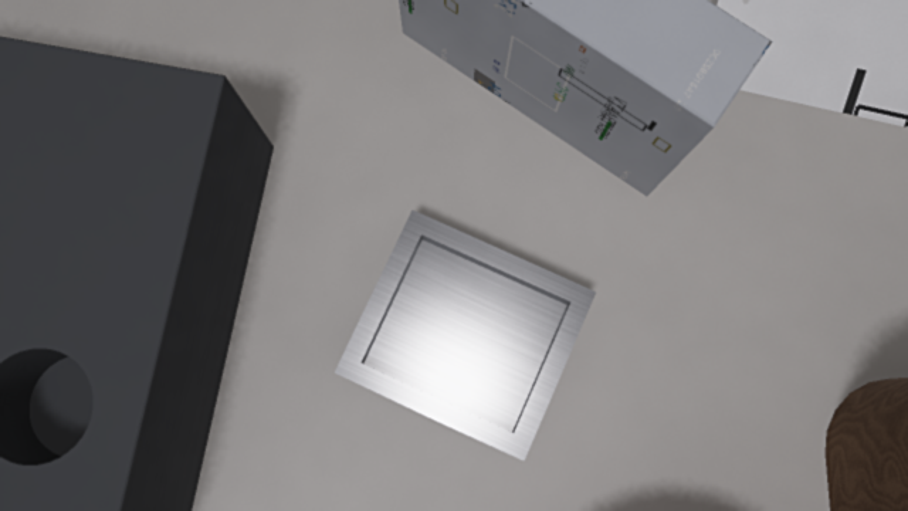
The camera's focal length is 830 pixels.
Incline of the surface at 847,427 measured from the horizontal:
90°
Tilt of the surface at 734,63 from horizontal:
0°
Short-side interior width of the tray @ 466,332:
53 millimetres
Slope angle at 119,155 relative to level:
0°
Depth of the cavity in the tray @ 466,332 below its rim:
11 millimetres
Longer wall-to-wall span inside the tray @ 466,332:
62 millimetres
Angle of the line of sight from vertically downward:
10°
